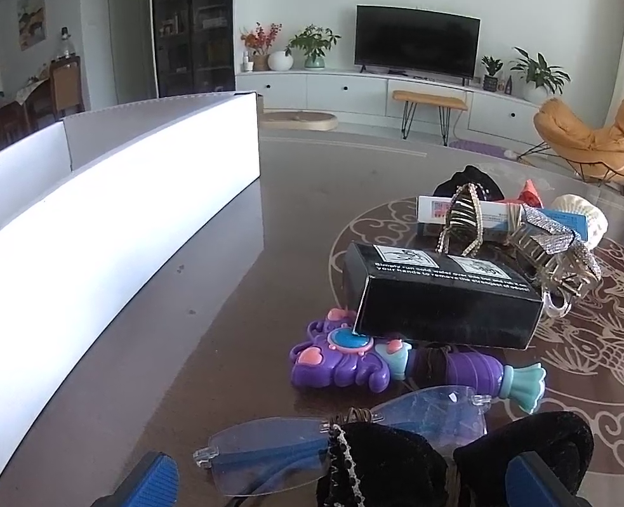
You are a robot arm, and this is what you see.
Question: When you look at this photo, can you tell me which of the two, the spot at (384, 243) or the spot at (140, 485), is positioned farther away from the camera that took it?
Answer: spot at (384, 243)

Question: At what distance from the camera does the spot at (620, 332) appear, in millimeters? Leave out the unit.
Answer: 256

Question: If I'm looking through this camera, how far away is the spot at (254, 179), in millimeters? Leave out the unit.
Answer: 488

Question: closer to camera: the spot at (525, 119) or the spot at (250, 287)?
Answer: spot at (250, 287)

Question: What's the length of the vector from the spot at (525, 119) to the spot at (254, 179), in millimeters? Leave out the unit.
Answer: 2705

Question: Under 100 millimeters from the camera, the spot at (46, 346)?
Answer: No.

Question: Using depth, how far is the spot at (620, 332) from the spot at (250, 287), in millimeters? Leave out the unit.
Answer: 320

